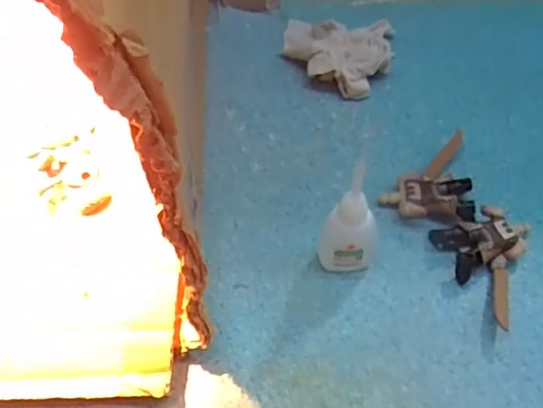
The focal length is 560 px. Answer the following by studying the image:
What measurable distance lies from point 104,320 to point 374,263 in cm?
16.7

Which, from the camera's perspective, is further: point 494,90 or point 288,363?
point 494,90

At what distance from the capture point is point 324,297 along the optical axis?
338 mm

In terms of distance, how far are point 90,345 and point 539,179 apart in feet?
1.02

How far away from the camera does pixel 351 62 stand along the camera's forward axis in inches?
16.48

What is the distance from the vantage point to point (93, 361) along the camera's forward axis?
1.017 ft

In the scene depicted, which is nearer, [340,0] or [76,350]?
[76,350]

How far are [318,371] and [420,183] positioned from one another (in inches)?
5.38

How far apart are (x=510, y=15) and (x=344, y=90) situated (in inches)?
6.94

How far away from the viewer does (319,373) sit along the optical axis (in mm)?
313

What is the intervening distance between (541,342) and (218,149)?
241 mm

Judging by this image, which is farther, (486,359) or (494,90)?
(494,90)

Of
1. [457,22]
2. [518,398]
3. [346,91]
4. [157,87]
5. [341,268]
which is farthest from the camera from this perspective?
[457,22]

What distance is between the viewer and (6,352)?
31.5cm

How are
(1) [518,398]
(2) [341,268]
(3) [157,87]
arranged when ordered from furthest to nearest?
1. (2) [341,268]
2. (1) [518,398]
3. (3) [157,87]

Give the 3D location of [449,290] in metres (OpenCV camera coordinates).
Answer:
(0.109, 0.053, 0.339)

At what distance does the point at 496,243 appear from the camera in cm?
33.6

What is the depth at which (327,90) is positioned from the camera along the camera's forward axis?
43.4cm

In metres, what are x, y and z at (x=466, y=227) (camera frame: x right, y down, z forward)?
(0.121, 0.014, 0.344)

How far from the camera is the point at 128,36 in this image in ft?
0.46

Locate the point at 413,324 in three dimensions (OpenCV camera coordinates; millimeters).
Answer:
(84, 71, 328)

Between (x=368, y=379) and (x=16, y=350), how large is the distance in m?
0.20

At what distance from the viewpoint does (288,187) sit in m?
0.39
